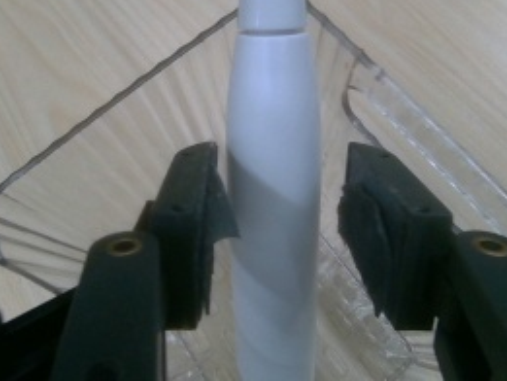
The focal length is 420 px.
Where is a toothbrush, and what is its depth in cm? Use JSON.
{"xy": [272, 84], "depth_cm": 8.0}
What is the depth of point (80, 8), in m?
0.261
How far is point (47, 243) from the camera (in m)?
0.205
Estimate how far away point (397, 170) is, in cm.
8.6
